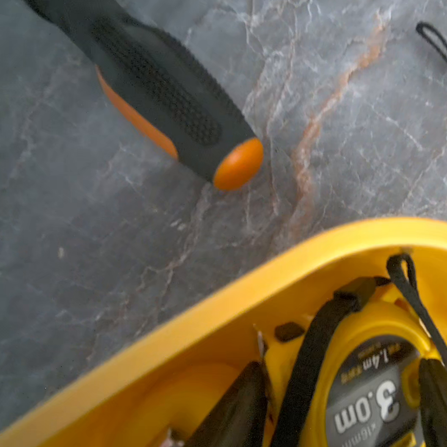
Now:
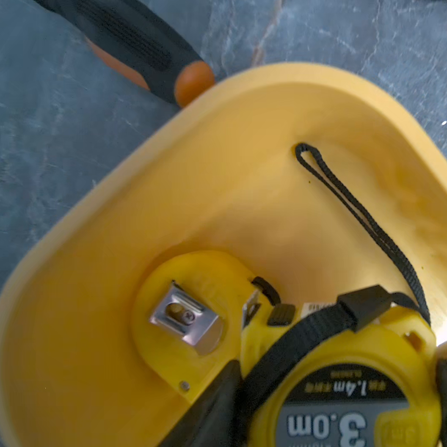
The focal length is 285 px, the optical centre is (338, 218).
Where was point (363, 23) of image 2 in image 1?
[434, 120]
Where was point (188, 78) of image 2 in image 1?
[236, 158]
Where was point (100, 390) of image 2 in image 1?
out of view
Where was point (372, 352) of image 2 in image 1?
moved
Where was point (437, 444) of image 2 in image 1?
moved
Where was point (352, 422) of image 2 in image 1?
moved
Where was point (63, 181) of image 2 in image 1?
[13, 243]
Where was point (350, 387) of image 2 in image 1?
moved
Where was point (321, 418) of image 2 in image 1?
moved
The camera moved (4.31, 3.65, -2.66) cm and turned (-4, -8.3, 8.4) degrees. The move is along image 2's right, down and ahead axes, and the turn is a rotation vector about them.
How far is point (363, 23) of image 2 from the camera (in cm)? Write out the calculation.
Same point in image 1: (434, 120)
Lens distortion: small, but non-square pixels can throw off triangulation
Depth by eye ≈ 14.9 cm
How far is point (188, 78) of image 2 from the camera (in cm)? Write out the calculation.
Same point in image 1: (236, 158)
Lens distortion: small, but non-square pixels can throw off triangulation
Depth by eye ≈ 12.4 cm
